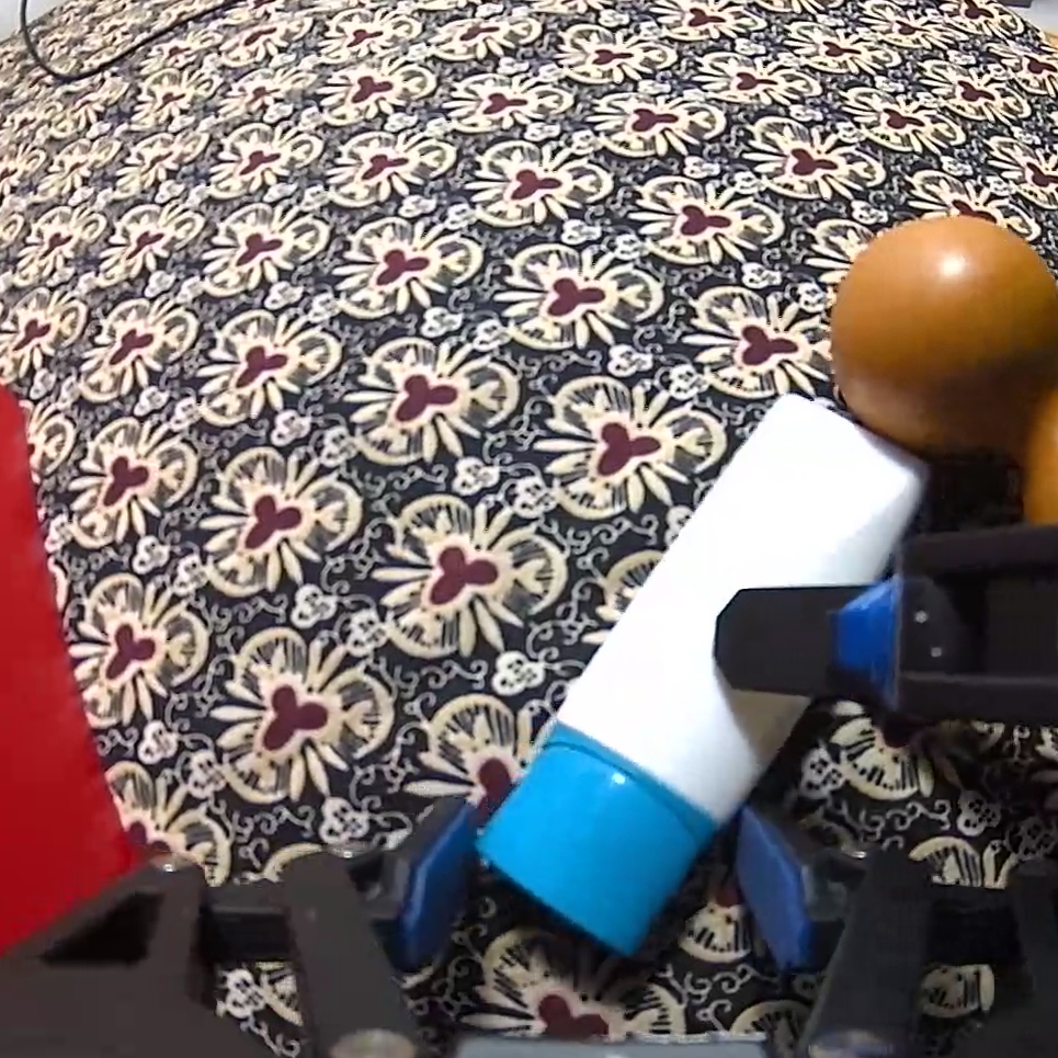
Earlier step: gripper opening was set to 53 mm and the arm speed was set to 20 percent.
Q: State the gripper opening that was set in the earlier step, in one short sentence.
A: The gripper opening was set to 53 mm.
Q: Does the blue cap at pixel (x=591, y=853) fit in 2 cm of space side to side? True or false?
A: false
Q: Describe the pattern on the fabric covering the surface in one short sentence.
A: It has repeated cream floral motifs with dark red centres on a dark background.
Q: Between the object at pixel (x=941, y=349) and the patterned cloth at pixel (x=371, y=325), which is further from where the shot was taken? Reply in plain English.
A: The patterned cloth is the farther one.
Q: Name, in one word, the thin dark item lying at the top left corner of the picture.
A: Cable
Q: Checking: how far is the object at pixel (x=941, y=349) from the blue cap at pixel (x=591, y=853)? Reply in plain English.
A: roughly 11.4 cm
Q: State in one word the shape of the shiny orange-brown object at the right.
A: Round
